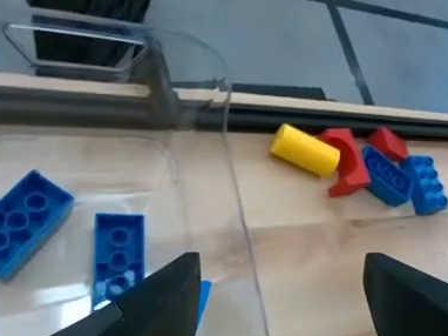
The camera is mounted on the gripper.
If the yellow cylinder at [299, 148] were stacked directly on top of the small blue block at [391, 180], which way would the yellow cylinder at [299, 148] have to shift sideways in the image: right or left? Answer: right
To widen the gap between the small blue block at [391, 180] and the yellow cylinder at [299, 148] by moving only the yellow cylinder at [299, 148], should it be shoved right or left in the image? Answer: left
